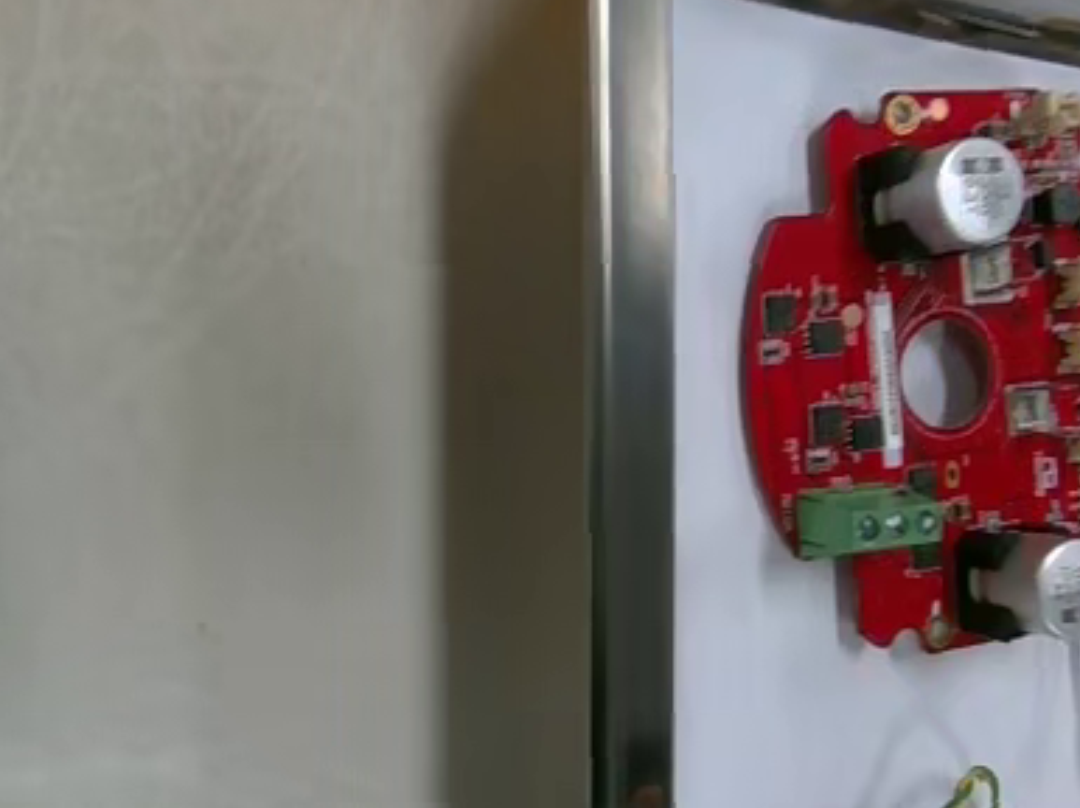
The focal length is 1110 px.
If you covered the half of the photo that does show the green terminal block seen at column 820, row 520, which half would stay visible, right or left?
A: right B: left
B
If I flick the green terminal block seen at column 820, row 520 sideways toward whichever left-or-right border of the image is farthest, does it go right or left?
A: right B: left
B
